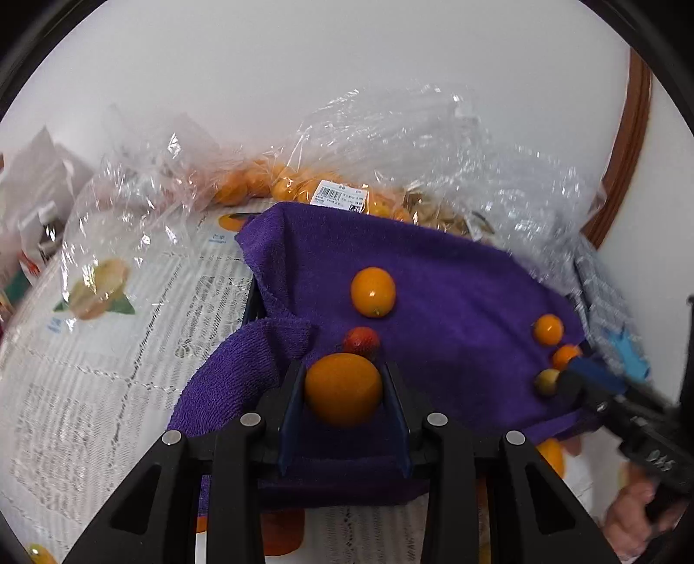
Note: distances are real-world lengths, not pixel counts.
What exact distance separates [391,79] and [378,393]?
1.295 ft

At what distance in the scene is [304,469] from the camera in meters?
0.08

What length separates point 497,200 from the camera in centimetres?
29.0

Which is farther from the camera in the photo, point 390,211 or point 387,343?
point 390,211

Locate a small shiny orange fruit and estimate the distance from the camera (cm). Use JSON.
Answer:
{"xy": [373, 292], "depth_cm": 17.7}

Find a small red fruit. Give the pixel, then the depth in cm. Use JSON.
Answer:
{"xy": [361, 339], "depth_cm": 15.0}

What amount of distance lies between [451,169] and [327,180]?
168 mm

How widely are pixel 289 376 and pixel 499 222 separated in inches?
12.14

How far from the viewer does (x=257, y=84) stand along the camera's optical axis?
0.863 feet

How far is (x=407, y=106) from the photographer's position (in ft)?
0.86

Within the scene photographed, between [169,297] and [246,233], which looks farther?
[246,233]

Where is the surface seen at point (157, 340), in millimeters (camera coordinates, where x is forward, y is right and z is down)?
(139, -118, 25)

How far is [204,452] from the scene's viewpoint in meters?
0.07

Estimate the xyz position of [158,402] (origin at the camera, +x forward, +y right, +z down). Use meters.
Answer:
(0.113, -0.101, 0.056)

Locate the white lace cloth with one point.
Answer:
(87, 382)

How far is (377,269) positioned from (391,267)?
63 millimetres

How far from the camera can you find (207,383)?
3.84 inches

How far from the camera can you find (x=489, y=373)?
17.7cm

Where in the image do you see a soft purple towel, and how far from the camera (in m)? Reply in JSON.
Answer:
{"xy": [443, 278], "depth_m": 0.253}

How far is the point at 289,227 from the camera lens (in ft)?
0.71

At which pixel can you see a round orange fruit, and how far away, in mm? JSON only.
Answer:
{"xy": [343, 389], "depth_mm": 99}

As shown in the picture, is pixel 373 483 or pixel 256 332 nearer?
pixel 373 483
